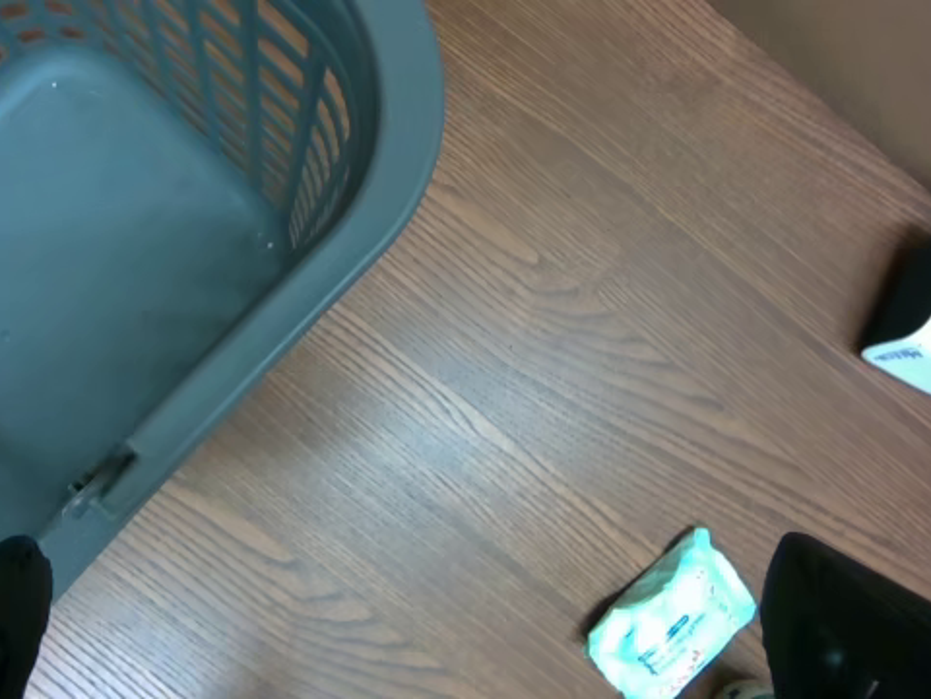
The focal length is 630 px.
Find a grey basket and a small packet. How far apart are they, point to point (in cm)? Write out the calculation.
Grey basket: pixel (92, 183), depth ≈ 43.5 cm
Small packet: pixel (668, 628), depth ≈ 44.5 cm
Difference across the image ≈ 51.2 cm
Depth difference = 44.5 - 43.5 = 1.0 cm
Total distance = √(difference across the image² + depth difference²) = √(51.2² + 1.0²) = 51.2 cm
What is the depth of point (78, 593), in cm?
42.7
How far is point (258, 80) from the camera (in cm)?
28.4
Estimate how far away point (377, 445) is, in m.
0.46
